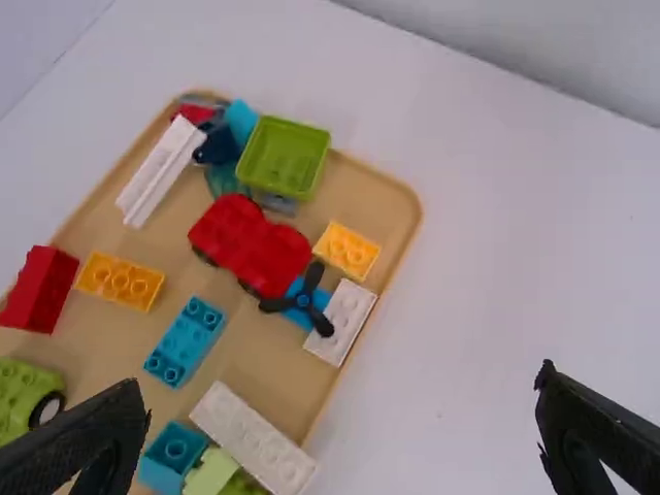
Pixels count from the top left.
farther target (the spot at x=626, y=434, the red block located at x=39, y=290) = red block located at x=39, y=290
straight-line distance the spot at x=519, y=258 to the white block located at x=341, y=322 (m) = 0.17
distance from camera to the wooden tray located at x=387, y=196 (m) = 0.37
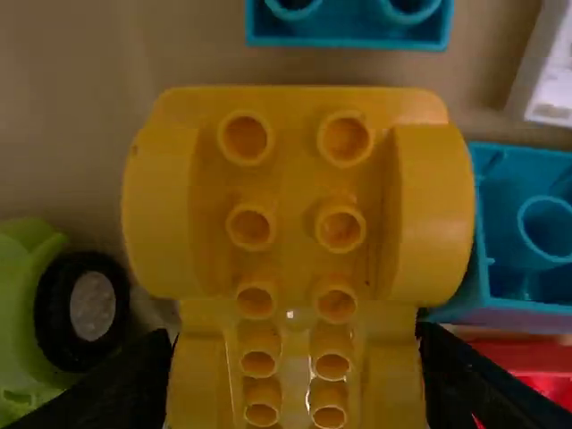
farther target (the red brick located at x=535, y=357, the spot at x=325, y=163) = red brick located at x=535, y=357
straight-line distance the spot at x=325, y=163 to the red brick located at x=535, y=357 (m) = 0.08
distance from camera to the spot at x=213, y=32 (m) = 0.07
